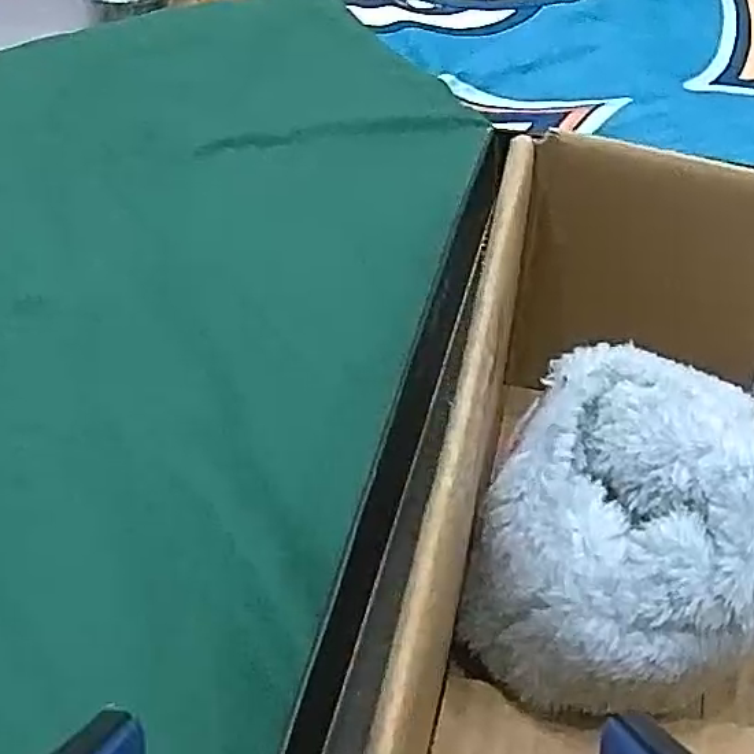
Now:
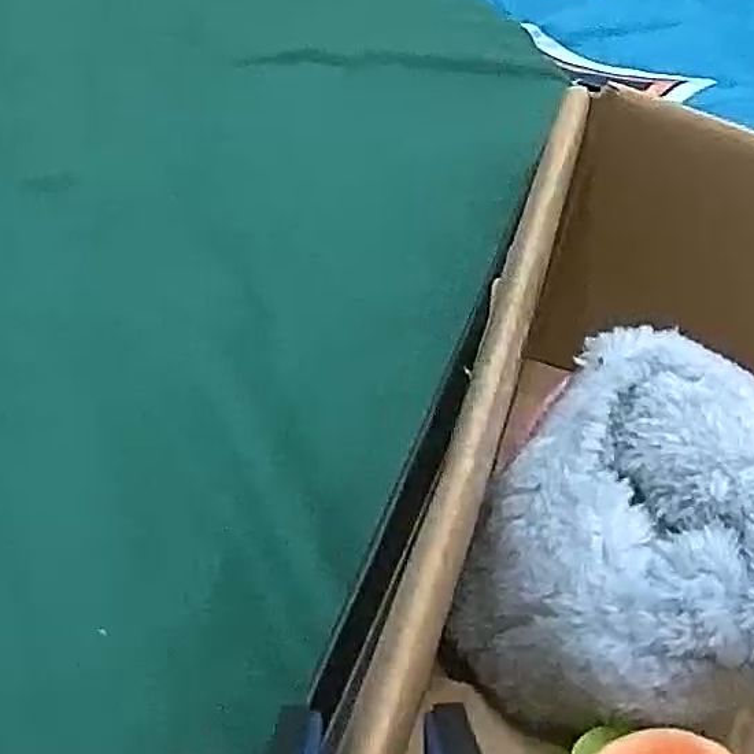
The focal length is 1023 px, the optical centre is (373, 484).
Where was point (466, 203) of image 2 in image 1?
[407, 260]
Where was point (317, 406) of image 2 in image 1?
[290, 472]
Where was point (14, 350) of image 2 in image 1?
[12, 459]
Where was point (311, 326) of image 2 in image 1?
[277, 399]
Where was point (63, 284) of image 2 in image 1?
[48, 392]
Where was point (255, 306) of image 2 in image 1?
[224, 388]
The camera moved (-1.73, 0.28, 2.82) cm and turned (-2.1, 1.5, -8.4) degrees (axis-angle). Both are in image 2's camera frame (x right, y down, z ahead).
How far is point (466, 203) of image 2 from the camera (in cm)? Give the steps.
Match in image 1: (407, 260)
Lens distortion: too large to triangulate
Depth by eye ≈ 36.1 cm
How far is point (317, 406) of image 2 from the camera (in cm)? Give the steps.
Match in image 1: (290, 472)
Lens distortion: small
With the camera's turn undone = (290, 472) rotated by (2.1, -1.5, 8.4) degrees = (268, 421)
Shift in x = 268 − 317 = -49 px
Pixels from centre = 268 − 373 = -105 px
Depth = (focal length × move right − pixels from centre × move ahead) ÷ shift = (1023 × (-1.73) − (-105) × 2.82) ÷ (-49) = (-1769.79 − (-296.1)) ÷ (-49) = -1473.69 ÷ (-49) = 30.1 cm
